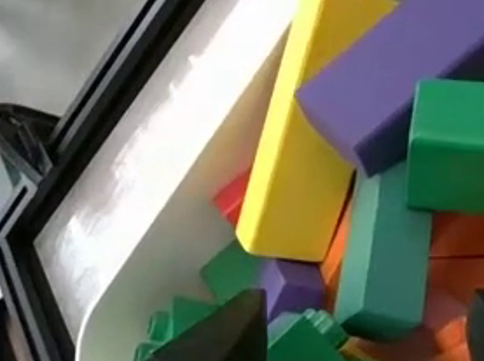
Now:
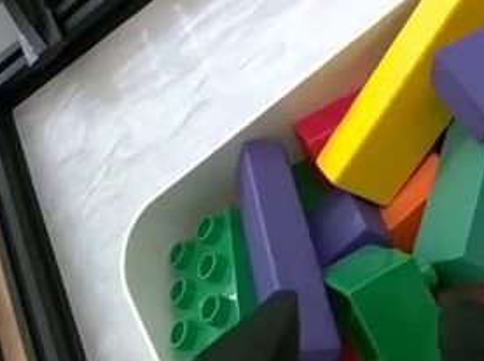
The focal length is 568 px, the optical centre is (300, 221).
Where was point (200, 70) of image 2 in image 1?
[175, 164]
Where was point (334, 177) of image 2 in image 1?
[249, 243]
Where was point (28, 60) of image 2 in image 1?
[31, 193]
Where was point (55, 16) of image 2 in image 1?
[46, 147]
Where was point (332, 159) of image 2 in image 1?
[245, 226]
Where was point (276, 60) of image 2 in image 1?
hidden
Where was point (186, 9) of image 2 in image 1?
[155, 110]
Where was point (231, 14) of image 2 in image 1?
[193, 104]
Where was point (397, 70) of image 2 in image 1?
[280, 120]
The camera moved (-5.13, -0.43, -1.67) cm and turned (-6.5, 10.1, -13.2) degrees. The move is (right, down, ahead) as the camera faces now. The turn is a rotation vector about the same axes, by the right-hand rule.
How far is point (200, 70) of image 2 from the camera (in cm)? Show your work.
Match in image 1: (175, 164)
Lens distortion: small
Corrected for the turn = (175, 164) rotated by (6.5, -10.1, 13.2) degrees = (87, 52)
Shift in x = 87 - 200 = -113 px
Pixels from centre = 87 - 300 = -213 px
Depth = (focal length * move right - pixels from centre * move ahead) / shift = (568 * (-5.13) - (-213) * (-1.67)) / (-113) = (-2913.84 - 355.71) / (-113) = -3269.55 / (-113) = 28.9 cm
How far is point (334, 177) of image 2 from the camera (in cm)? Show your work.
Match in image 1: (249, 243)
Lens distortion: small
Corrected for the turn = (249, 243) rotated by (6.5, -10.1, 13.2) degrees = (150, 154)
Shift in x = 150 - 334 = -184 px
Pixels from centre = 150 - 300 = -150 px
Depth = (focal length * move right - pixels from centre * move ahead) / shift = (568 * (-5.13) - (-150) * (-1.67)) / (-184) = (-2913.84 - 250.5) / (-184) = -3164.34 / (-184) = 17.2 cm
